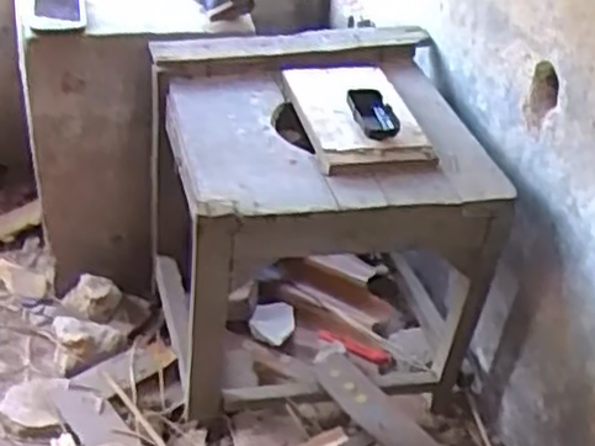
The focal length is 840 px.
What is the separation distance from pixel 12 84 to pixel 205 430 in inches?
27.79

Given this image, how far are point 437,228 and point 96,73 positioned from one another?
60.3 centimetres

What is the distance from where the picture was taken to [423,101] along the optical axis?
4.170ft

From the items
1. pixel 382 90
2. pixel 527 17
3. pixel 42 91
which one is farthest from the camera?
pixel 42 91

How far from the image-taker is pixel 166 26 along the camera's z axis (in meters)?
1.378

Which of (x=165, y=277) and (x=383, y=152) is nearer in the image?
(x=383, y=152)

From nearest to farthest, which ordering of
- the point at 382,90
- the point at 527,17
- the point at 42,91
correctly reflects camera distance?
the point at 527,17
the point at 382,90
the point at 42,91

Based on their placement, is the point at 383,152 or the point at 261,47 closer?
the point at 383,152

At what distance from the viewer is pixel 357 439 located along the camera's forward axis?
126.7 cm

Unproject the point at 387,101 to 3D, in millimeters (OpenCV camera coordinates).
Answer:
(130, -175, 1214)

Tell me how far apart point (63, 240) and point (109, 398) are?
36.9cm

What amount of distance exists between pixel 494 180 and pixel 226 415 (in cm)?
53.1

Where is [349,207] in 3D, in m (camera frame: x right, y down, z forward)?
(0.066, -0.020, 1.073)

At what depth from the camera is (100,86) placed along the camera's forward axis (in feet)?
4.369

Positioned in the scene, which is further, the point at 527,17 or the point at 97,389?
the point at 97,389

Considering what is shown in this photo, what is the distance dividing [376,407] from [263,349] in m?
0.227

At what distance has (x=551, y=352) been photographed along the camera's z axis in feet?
3.857

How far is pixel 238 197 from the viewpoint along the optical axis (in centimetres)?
104.2

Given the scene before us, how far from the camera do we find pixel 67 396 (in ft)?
4.150

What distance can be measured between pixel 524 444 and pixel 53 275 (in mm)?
861

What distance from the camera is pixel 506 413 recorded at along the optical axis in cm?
130.9

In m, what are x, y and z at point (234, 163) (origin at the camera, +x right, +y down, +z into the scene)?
(-0.082, -0.078, 1.092)

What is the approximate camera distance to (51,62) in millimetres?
1356
